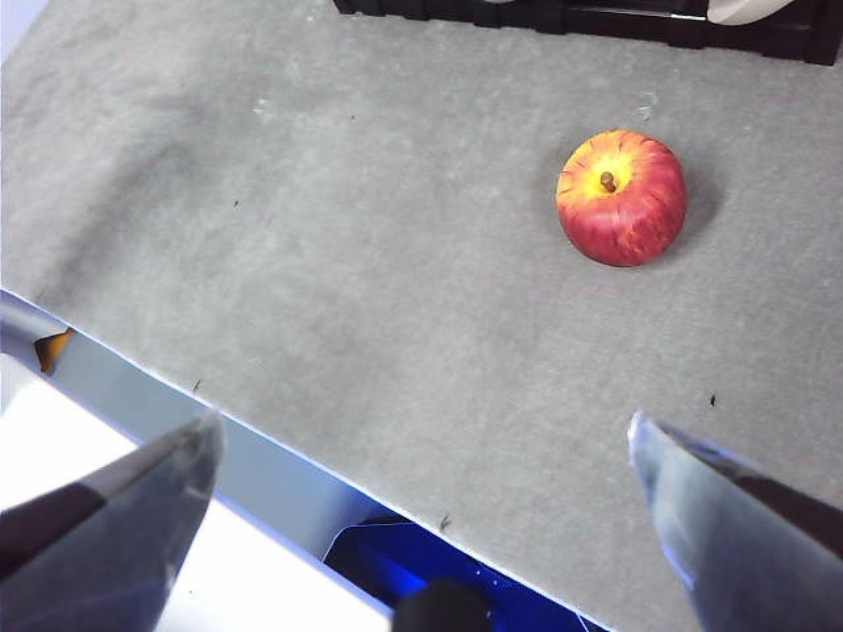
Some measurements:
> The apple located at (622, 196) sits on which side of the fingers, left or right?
Right.
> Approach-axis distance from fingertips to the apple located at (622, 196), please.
200 millimetres.
